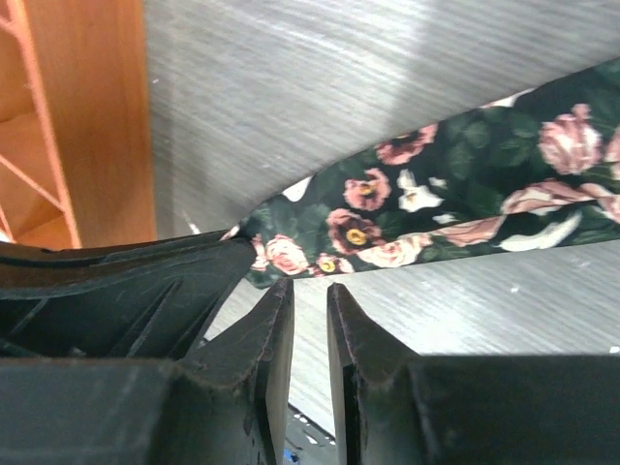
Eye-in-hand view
Q1. What's the distance to the surface at (207, 263) from the camera position? Tell me briefly.
A1. 7.2 inches or so.

Q2. Tell me which of the surface at (437, 305) and the surface at (107, 200) is more distant from the lens. Answer in a sentence.
A2. The surface at (107, 200) is further.

Q3. Measure the surface at (207, 263) to the surface at (107, 200), straight line. Answer in a sentence.
A3. I get 2.9 inches.

Q4. How much distance separates the camera from the surface at (315, 392)? Tell me briefly.
A4. Looks like 9.9 inches.

Q5. Depth estimate for the surface at (496, 100), please. Tell me briefly.
A5. Depth: 4.5 inches.

Q6. Which is nearest the camera out of the surface at (59, 28) and the surface at (593, 130)? Tell me briefly.
A6. the surface at (593, 130)

Q7. Measure the straight-line distance from the surface at (59, 28) to the surface at (593, 130). Tell me briefly.
A7. Somewhere around 6.8 inches.

